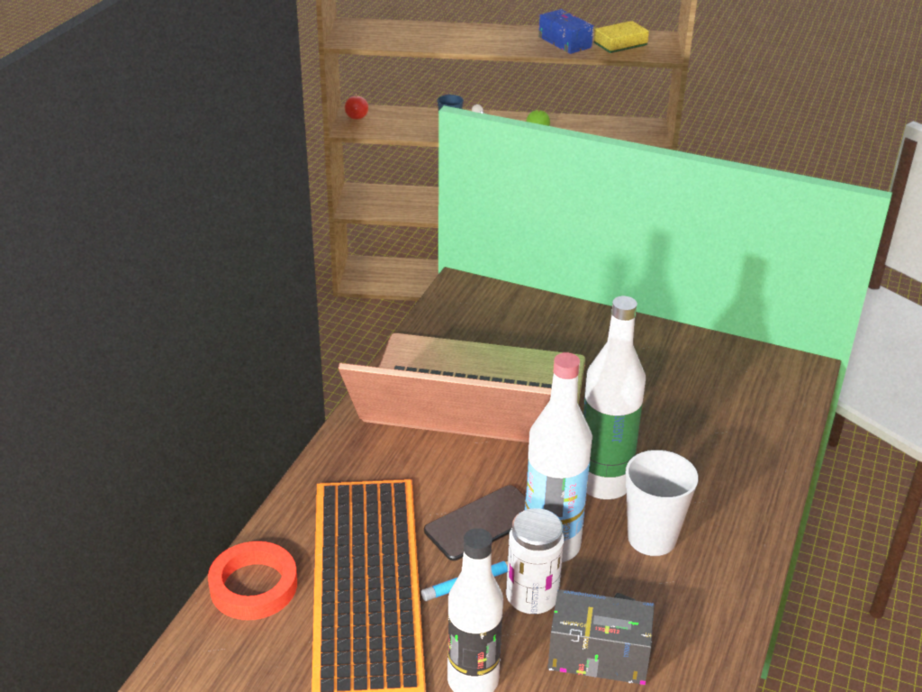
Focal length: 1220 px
The spot at (659, 486) to the box at (601, 636), how far (feet)? A rough figure will do.
Answer:
1 ft
Which one is deeper in the image, the box at (601, 636) or the laptop at (453, 394)?
Answer:
The laptop
So which is further, the jar at (535, 560) or the spot at (526, 363)?
Answer:
The spot at (526, 363)
I want to know how far the laptop at (453, 394) is from the jar at (535, 560). Use feet. A rough figure will do.
Answer:
1 ft
